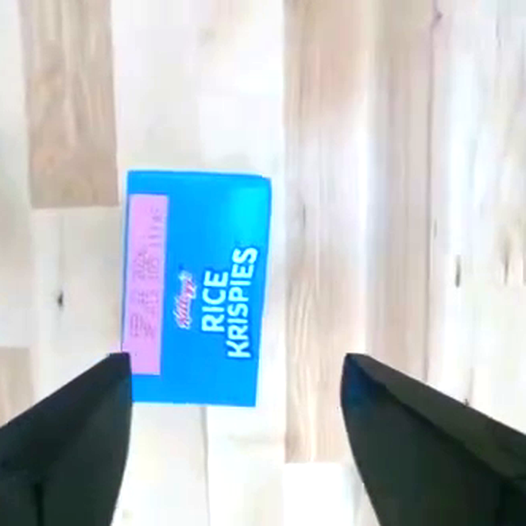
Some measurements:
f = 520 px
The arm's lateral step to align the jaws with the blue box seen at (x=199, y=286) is 0.9 cm left.
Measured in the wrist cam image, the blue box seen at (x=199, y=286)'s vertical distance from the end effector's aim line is 0.2 cm up.
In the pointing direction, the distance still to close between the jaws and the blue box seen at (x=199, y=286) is 4.9 cm.
